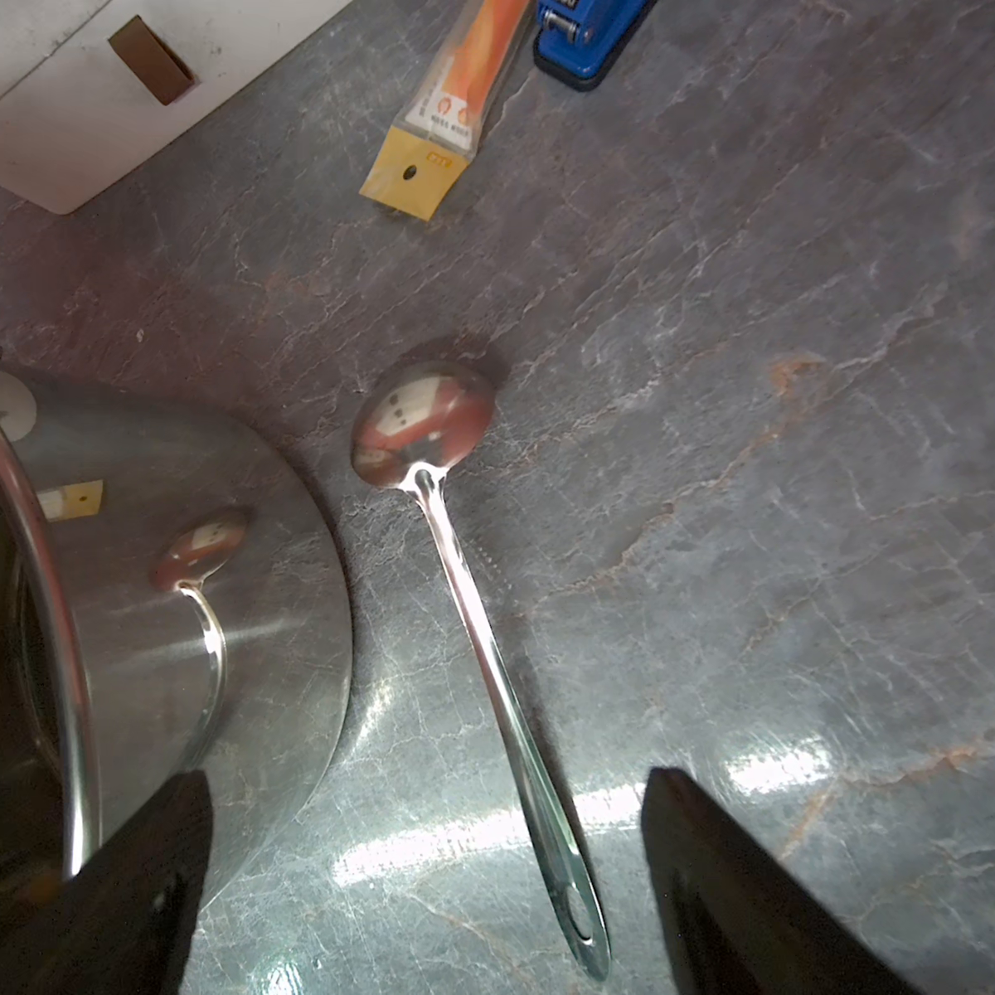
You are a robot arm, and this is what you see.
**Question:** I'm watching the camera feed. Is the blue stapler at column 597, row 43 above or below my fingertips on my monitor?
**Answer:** In the 2D image, the blue stapler at column 597, row 43 is above the fingertips.

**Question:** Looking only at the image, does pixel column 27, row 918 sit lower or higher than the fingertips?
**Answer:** In the image, pixel column 27, row 918 appears lower than the fingertips.

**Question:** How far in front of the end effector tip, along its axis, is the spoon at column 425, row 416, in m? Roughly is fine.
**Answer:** About 0.17 metres, forward only.

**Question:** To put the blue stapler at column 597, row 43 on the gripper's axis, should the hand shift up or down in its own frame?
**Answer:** The gripper should go up.

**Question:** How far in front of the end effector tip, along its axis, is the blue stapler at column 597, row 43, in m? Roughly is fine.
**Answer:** About 0.24 metres, forward only.

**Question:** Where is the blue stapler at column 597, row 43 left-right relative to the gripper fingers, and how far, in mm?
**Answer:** Best guess: 76 millimetres right.

